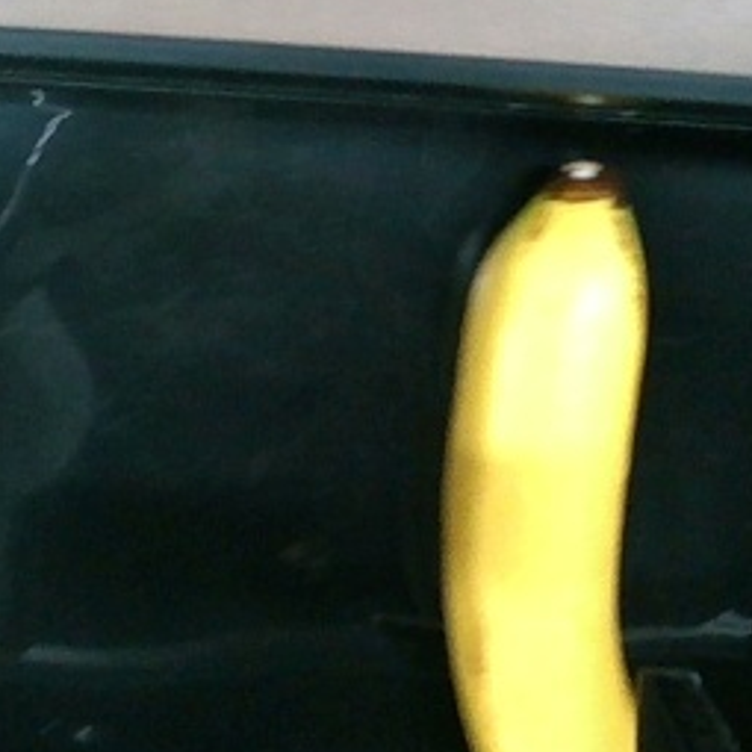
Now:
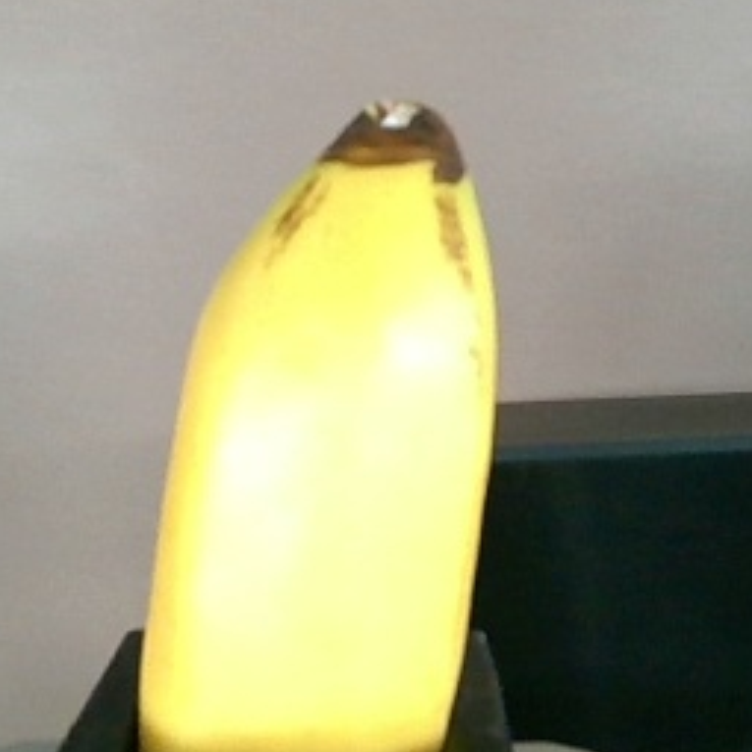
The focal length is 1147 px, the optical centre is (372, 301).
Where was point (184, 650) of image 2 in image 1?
moved
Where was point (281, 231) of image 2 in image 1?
moved
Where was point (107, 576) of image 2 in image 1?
out of view
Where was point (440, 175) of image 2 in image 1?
moved
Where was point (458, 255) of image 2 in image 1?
moved
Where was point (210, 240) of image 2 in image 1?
out of view
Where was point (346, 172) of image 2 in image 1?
moved
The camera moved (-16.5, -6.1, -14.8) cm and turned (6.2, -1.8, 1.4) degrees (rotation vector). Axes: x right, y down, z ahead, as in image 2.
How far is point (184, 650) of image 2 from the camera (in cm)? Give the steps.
Same point in image 1: it moved, so can't triangulate
Depth ≈ 12.1 cm
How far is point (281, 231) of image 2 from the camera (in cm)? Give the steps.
Same point in image 1: it moved, so can't triangulate
Depth ≈ 12.5 cm
